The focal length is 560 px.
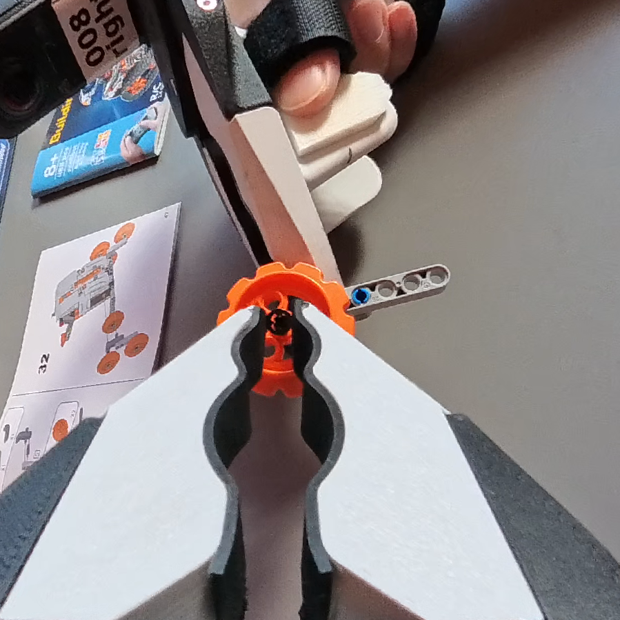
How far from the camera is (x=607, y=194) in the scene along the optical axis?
19.3cm

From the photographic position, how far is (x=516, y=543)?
72 millimetres

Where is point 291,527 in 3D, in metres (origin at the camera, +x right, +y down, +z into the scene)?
(-0.008, 0.085, 0.206)

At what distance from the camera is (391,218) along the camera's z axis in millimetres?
235

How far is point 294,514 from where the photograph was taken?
0.208 metres

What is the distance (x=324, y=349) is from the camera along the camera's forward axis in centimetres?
11.4

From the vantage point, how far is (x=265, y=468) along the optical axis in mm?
222

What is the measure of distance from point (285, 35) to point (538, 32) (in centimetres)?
11.0

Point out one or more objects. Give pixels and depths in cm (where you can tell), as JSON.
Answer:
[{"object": "open instruction sheet", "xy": [108, 308], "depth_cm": 31.0}, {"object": "beam", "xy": [401, 283], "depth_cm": 17.6}, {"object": "orange toothed wheel", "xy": [278, 345]}, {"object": "small booklet", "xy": [101, 143], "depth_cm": 36.5}]

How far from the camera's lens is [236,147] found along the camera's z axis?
0.174 metres

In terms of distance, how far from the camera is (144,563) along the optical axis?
6.7 centimetres

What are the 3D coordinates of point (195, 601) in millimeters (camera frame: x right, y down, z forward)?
(-15, 37, 66)
